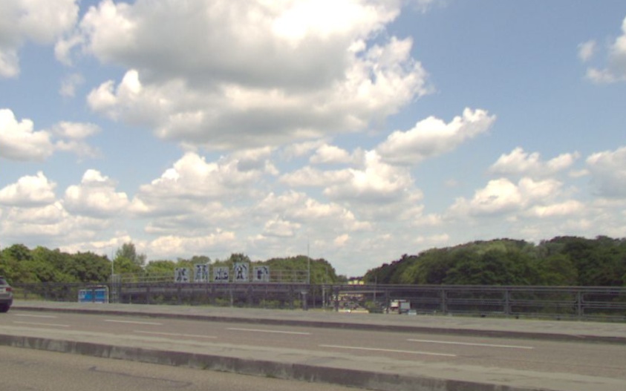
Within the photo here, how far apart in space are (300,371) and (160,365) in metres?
2.48

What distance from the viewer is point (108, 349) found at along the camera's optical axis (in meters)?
11.4

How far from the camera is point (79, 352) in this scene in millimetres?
11818

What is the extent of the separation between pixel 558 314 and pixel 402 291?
5.49 meters

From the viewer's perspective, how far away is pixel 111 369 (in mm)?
10160

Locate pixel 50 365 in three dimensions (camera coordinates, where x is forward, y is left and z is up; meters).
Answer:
(10.81, 4.03, -2.52)

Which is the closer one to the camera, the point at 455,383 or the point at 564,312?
the point at 455,383

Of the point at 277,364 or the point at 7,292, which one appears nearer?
the point at 277,364

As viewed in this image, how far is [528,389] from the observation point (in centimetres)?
751

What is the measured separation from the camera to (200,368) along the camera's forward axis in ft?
33.2

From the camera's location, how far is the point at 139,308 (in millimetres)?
34681

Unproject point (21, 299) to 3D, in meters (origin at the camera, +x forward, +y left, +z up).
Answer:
(29.55, 12.17, -4.20)

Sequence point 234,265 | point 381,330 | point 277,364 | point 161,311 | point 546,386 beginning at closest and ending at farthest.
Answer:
point 546,386 → point 277,364 → point 381,330 → point 161,311 → point 234,265

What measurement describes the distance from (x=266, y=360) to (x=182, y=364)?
1489 millimetres

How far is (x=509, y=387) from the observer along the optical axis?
25.2 feet

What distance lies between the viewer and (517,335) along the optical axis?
20.0m

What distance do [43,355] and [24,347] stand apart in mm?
1184

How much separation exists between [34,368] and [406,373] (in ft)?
18.2

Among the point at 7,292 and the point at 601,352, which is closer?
the point at 601,352

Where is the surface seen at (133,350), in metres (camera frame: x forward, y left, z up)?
(11.06, 2.77, -2.32)

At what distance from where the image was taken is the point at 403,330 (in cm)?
2204

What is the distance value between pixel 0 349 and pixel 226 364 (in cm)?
560

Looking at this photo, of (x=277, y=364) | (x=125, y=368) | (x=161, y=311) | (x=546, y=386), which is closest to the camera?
(x=546, y=386)
